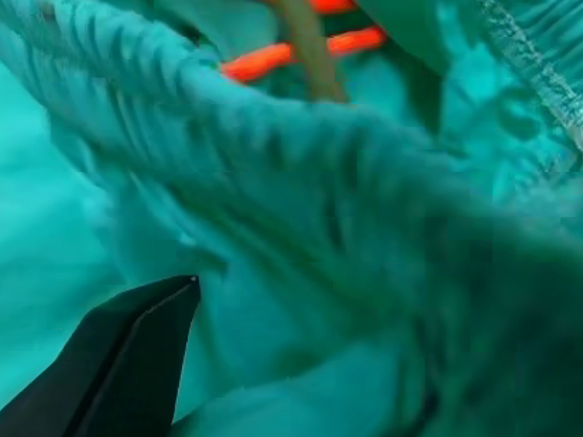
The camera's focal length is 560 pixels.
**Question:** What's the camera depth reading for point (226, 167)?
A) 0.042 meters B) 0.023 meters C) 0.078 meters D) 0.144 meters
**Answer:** C) 0.078 meters

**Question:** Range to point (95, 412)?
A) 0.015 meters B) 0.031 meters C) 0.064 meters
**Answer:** C) 0.064 meters

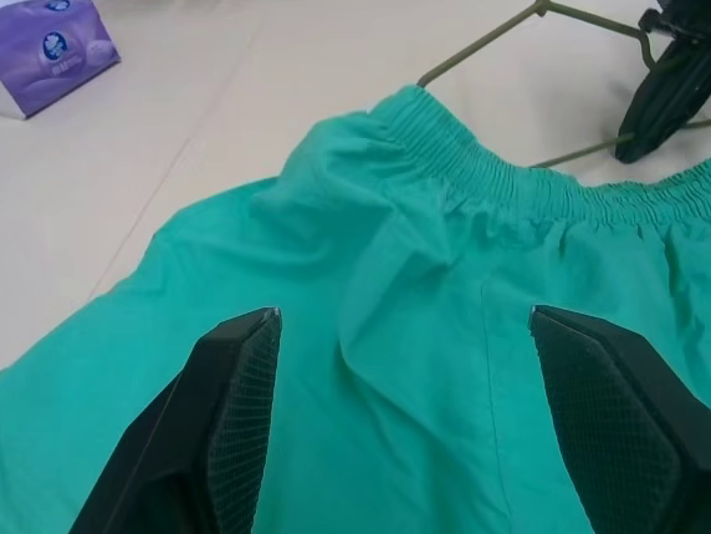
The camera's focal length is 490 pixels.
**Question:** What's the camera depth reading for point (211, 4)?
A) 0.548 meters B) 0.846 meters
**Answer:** A) 0.548 meters

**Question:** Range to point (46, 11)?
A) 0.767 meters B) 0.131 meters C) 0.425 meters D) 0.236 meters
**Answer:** C) 0.425 meters

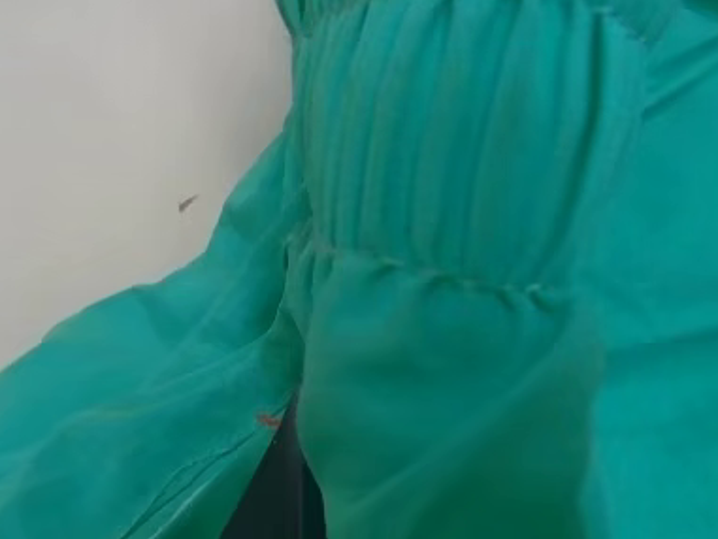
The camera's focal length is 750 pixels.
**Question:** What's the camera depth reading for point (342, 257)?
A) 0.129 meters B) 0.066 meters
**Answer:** B) 0.066 meters

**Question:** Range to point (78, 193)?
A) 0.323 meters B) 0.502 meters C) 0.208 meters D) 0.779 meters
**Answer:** C) 0.208 meters

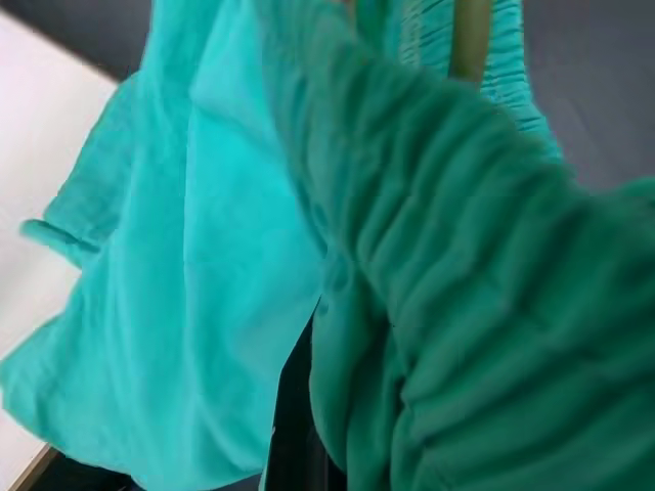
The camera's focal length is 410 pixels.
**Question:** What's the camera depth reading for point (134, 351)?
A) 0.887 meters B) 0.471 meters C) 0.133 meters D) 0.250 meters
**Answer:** C) 0.133 meters

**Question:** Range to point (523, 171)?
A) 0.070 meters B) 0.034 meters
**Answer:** A) 0.070 meters

